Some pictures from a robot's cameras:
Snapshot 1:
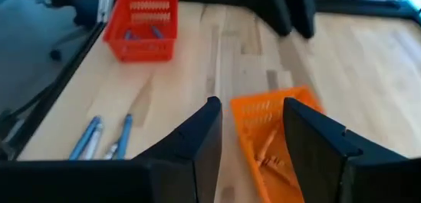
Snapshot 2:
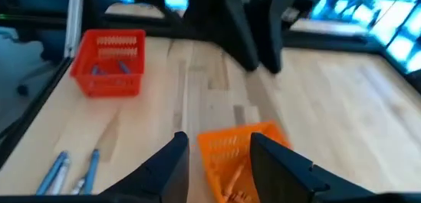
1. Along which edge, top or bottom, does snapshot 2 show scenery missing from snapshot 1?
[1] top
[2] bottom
[1]
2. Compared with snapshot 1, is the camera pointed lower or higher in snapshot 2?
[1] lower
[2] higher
[2]
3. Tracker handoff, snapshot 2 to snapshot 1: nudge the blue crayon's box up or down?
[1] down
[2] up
[2]
